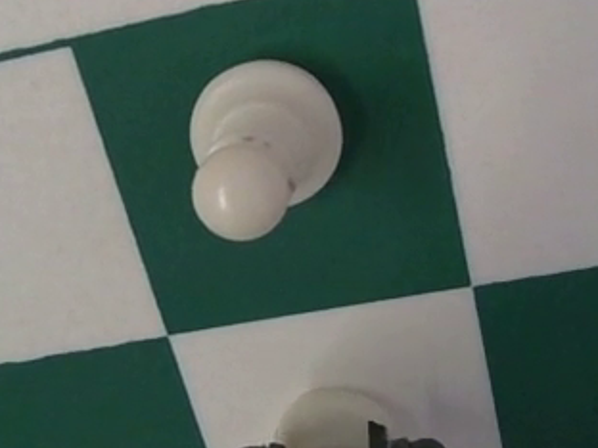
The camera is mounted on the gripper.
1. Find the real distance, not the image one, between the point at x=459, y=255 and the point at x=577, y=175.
0.016 m
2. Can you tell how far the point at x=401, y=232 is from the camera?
0.093 m
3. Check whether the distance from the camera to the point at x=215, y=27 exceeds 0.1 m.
no
